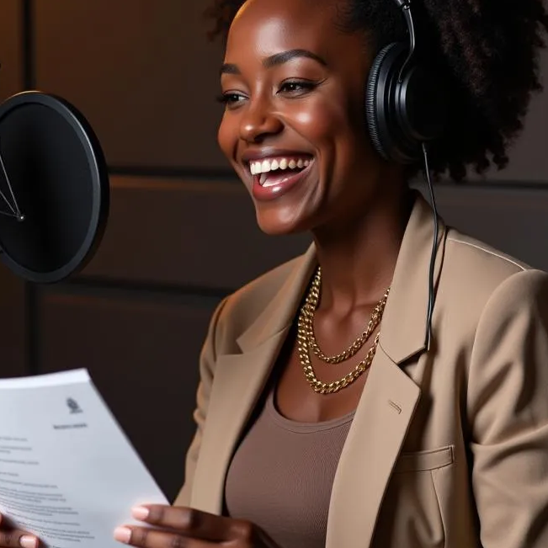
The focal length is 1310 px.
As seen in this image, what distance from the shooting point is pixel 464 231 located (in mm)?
2187

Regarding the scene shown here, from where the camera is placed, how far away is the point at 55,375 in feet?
2.93

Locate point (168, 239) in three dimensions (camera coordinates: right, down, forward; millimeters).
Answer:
(-207, -68, 2584)

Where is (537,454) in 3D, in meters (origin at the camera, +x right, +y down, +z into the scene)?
(0.24, 0.16, 1.18)

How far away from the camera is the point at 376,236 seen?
1395 mm

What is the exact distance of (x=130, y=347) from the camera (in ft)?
8.72

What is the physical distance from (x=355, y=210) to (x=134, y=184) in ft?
4.35

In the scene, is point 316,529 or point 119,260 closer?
point 316,529

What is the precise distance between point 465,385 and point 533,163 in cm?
89

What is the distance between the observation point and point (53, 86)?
8.95 ft

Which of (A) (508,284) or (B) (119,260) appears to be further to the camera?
(B) (119,260)

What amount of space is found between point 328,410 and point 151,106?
1.35m

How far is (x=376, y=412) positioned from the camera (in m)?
1.26

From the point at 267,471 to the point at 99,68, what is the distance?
150 centimetres

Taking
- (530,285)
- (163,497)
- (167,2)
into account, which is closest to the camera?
(163,497)

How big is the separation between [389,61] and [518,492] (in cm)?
43

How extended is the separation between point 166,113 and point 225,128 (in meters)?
1.23

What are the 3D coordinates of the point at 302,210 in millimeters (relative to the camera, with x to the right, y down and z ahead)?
(29, -64, 1310)

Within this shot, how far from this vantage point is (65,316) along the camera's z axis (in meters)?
2.74

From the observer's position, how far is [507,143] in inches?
58.7

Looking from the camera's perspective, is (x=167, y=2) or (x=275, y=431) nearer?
(x=275, y=431)

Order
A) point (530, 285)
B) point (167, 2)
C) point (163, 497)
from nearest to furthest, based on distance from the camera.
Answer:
point (163, 497), point (530, 285), point (167, 2)

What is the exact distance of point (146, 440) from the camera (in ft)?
8.72
